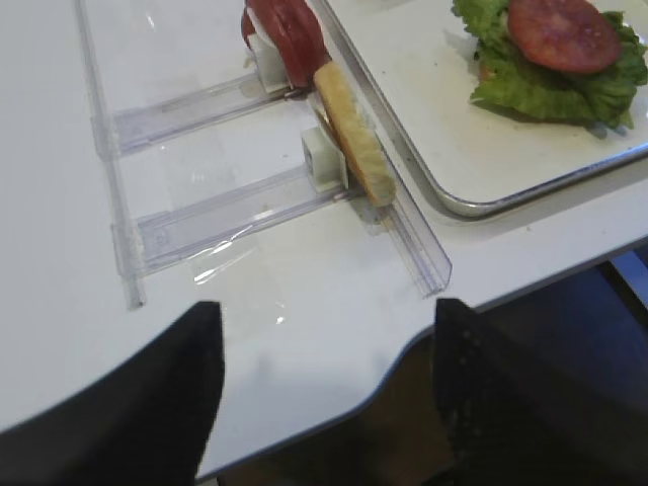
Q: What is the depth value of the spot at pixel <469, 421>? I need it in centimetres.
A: The depth is 10cm.
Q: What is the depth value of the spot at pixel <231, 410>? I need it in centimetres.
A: The depth is 27cm.
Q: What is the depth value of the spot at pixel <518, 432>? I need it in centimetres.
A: The depth is 7cm.
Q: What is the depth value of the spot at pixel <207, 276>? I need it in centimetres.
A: The depth is 31cm.
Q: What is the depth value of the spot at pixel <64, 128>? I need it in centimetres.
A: The depth is 38cm.
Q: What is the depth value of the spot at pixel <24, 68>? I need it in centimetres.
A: The depth is 42cm.
